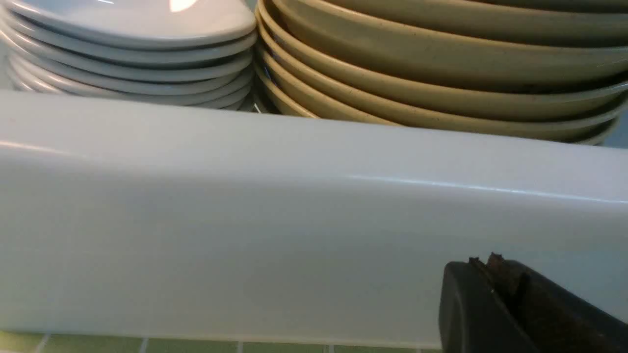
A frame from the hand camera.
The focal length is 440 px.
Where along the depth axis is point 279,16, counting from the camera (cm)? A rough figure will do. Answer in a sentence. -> In this image, the depth of point 279,16 is roughly 22 centimeters.
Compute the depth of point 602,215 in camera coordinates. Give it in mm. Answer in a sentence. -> Point 602,215 is at a depth of 148 millimeters.
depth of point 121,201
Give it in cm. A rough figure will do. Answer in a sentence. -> The camera sees point 121,201 at a depth of 14 centimeters.
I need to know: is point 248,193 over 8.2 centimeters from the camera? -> yes
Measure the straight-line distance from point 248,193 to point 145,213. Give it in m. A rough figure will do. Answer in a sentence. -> distance from point 248,193 to point 145,213 is roughly 0.04 meters
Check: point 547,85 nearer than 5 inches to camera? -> no
